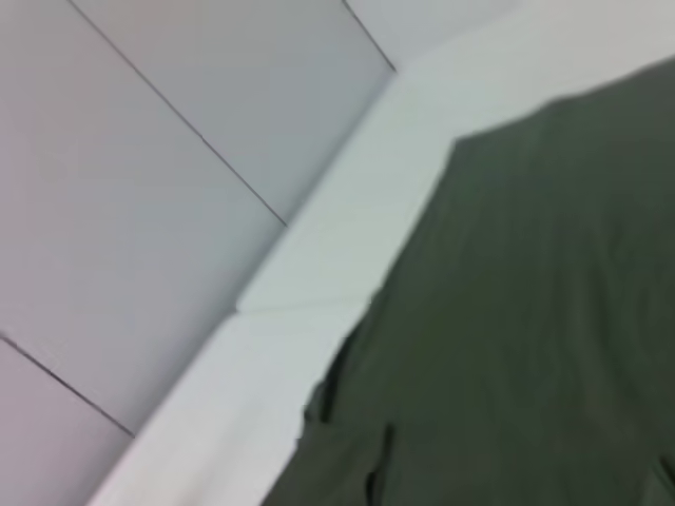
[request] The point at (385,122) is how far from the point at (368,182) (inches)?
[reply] 7.7 inches
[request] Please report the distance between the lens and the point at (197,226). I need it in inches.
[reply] 38.7 inches
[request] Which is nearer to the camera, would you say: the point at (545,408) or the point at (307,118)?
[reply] the point at (545,408)
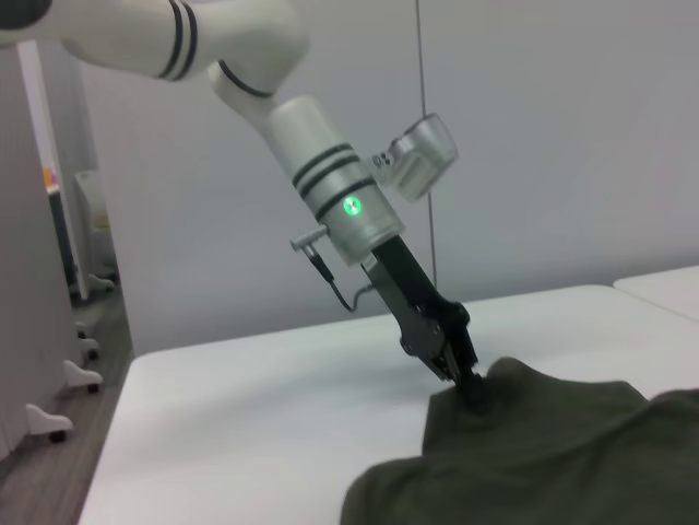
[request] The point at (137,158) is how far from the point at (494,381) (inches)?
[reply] 19.0 inches
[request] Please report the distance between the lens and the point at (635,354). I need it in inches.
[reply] 25.3 inches
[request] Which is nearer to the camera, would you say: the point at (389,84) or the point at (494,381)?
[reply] the point at (494,381)
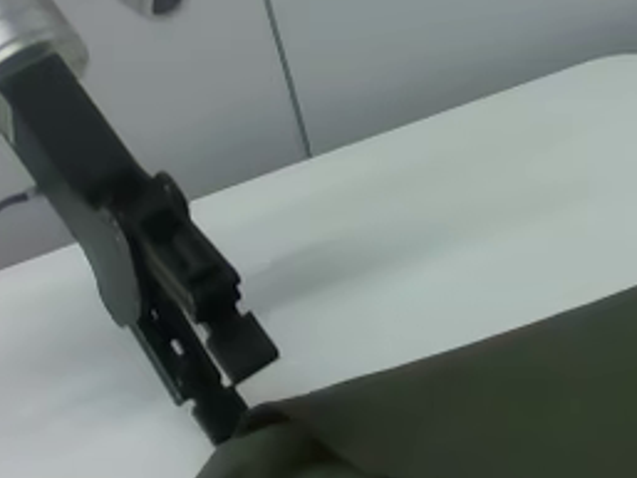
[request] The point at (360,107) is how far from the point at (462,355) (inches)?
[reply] 16.9 inches
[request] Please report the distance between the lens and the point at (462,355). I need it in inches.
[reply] 22.9 inches
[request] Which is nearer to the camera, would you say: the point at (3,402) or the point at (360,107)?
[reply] the point at (3,402)
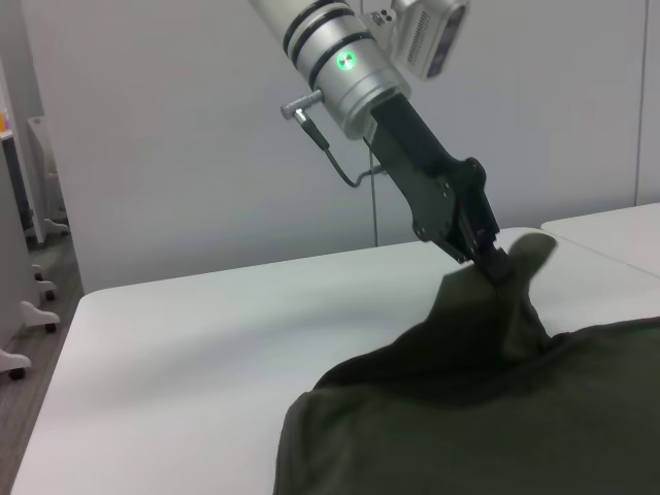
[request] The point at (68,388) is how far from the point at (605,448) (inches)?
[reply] 16.1 inches
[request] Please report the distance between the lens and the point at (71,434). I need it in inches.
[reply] 17.8 inches
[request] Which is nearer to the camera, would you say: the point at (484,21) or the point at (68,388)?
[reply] the point at (68,388)
